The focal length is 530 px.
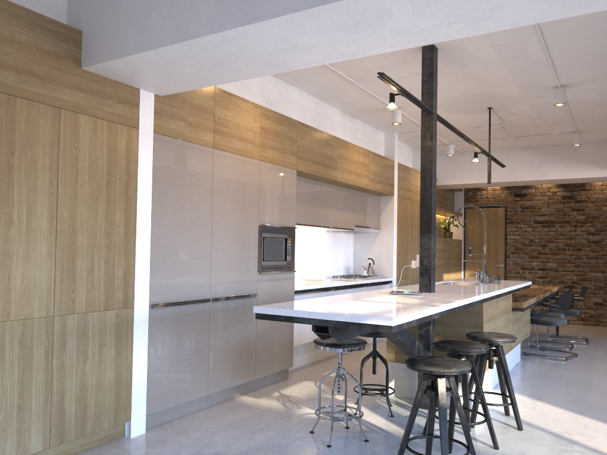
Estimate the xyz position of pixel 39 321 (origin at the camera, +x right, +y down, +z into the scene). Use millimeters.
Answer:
(-1423, 463, 2832)

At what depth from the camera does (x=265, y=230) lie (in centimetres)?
464

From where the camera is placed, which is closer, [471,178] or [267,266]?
[267,266]

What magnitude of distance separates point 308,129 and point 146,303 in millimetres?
2569

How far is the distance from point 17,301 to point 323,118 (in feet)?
12.7

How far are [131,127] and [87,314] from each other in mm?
1201

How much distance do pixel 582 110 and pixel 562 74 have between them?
1418 millimetres

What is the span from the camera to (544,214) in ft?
31.4

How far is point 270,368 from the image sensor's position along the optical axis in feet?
15.3

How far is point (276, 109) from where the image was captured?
5.03 metres

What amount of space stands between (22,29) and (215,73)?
102cm

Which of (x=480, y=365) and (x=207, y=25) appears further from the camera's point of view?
(x=480, y=365)

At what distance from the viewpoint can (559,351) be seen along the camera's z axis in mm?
6517

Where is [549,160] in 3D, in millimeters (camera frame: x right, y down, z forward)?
(3718, -1131, 7953)

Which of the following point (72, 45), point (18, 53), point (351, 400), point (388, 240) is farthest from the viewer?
point (388, 240)

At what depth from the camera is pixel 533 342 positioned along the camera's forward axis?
24.0 feet

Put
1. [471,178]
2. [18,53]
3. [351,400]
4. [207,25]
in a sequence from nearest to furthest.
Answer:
[207,25] → [18,53] → [351,400] → [471,178]

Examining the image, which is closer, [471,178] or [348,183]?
[348,183]

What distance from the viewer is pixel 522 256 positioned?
9743 millimetres

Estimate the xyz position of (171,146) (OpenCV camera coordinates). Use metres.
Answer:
(-0.92, -0.62, 3.66)

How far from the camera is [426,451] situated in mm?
3053

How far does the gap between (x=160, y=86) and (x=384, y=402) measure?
293 cm

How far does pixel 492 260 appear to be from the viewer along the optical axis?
10.0 meters
